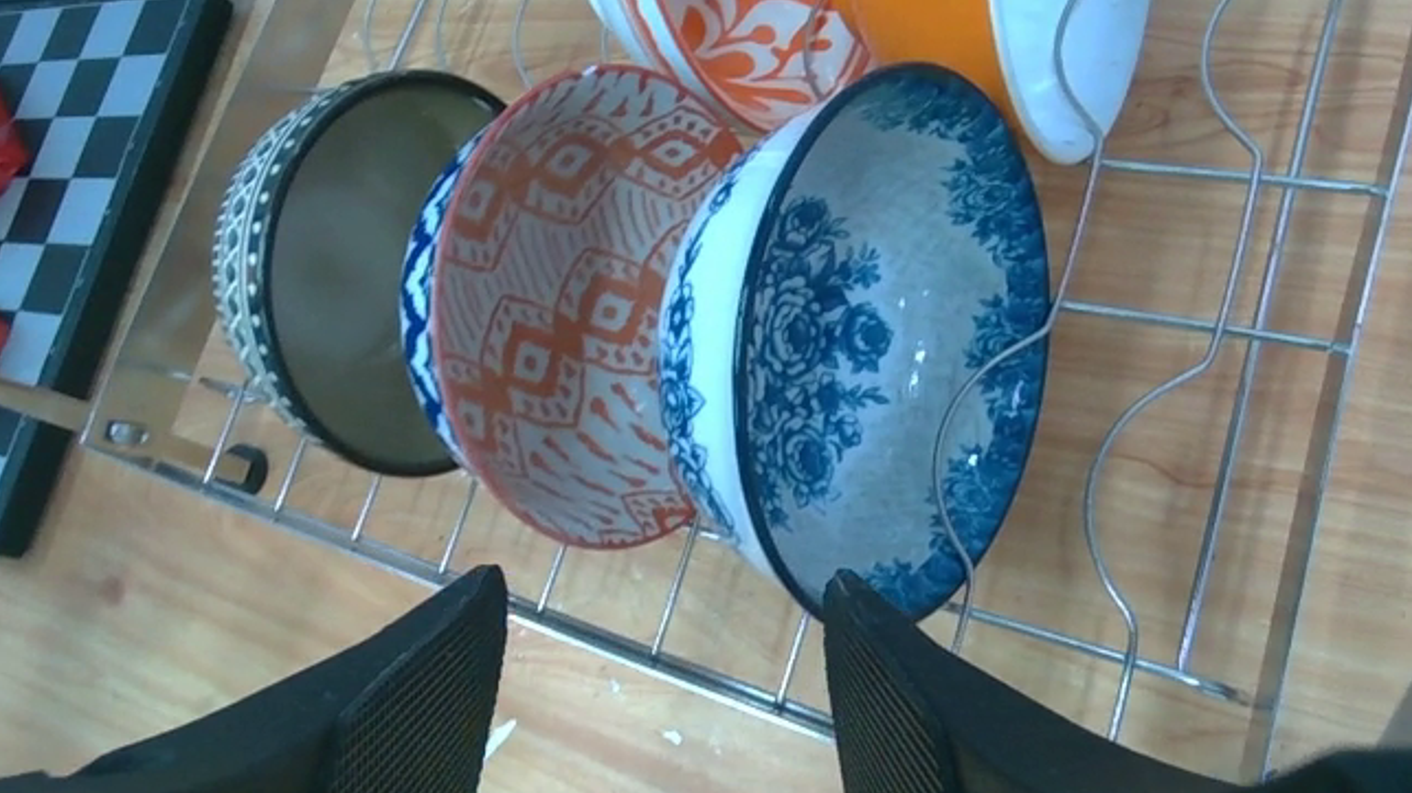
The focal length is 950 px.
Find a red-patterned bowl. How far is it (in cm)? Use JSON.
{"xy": [602, 157], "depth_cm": 25.9}
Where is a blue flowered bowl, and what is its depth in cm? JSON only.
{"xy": [861, 262], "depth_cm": 24.2}
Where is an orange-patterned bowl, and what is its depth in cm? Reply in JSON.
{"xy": [738, 20], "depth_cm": 30.3}
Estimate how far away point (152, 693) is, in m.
0.384
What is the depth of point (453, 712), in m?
0.118
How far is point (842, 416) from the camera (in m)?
0.249
